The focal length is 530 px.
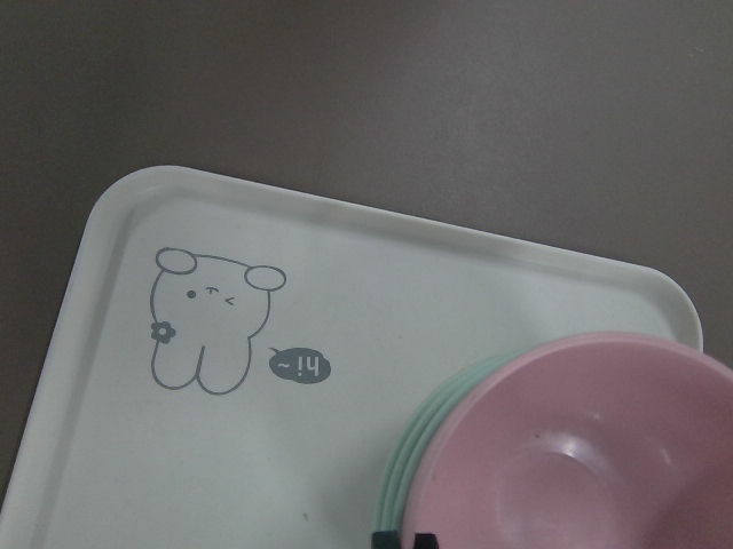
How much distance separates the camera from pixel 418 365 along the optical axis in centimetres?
25.9

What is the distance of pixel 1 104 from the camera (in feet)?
0.821

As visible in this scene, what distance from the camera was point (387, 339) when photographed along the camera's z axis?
259mm

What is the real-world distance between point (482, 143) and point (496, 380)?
0.159 meters

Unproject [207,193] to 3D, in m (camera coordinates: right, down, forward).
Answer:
(-0.076, -0.040, 0.256)

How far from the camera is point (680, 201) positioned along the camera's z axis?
1.023 ft

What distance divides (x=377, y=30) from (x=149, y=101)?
0.130 meters

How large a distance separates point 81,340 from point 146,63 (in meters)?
0.141

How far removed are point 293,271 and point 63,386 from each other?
11.0 centimetres

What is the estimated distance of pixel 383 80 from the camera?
292 millimetres

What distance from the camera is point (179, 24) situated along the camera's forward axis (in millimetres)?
277

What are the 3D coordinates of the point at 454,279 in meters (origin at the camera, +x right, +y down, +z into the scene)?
(0.045, 0.001, 0.272)

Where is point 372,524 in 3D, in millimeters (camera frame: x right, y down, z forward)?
(3, 110, 238)

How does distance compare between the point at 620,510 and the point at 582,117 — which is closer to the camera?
the point at 620,510

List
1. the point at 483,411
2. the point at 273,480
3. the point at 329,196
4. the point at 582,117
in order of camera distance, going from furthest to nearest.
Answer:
the point at 582,117
the point at 329,196
the point at 273,480
the point at 483,411

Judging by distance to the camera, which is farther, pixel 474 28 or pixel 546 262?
pixel 474 28

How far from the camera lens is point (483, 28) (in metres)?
0.313

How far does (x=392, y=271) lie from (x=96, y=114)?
16.3cm

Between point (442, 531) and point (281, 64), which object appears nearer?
point (442, 531)

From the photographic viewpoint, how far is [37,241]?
23.9cm

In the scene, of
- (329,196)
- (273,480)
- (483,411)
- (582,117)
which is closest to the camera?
(483,411)

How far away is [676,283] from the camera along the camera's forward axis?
28.6cm

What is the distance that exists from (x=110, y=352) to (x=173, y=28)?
16.9cm
